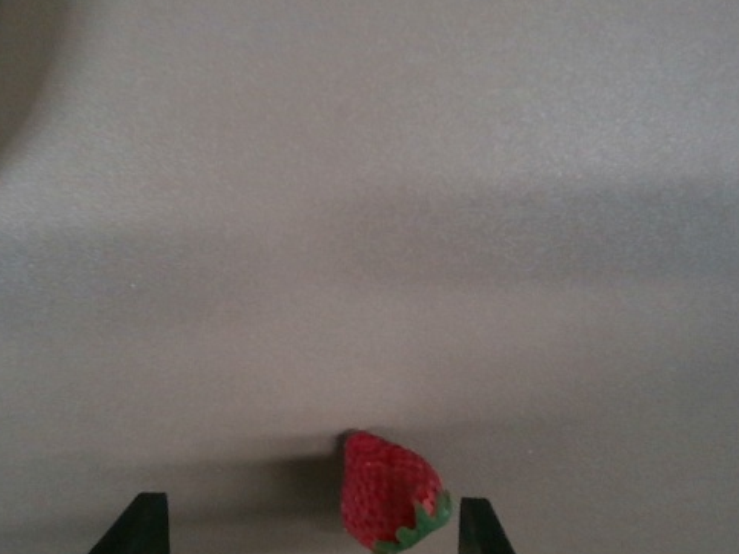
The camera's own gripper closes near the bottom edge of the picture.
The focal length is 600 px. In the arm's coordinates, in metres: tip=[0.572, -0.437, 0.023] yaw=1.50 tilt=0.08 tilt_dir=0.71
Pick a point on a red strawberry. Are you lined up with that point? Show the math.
Red strawberry: at (395, 498)
Where the gripper would land: (314, 493)
Gap right in the image ≈ 0.023 m
Gap up in the image ≈ 0.012 m
Image right, in the arm's axes = (cos(yaw), sin(yaw)) = (cos(1.50), sin(1.50)) = (0.071, 0.997)
Image up, in the arm's axes = (-sin(yaw), cos(yaw)) = (-0.997, 0.071)
Move = gap right × image right + gap up × image up = 0.023 × (0.071, 0.997) + 0.012 × (-0.997, 0.071) = (-0.010, 0.024) m
Goal = tip + move = (0.572, -0.437) + (-0.010, 0.024) = (0.562, -0.413) m
Distance to move = √((-0.010)² + 0.024²) = 0.026 m
Lined up (within 0.02 m)? 0.026 ≥ 0.02, so no
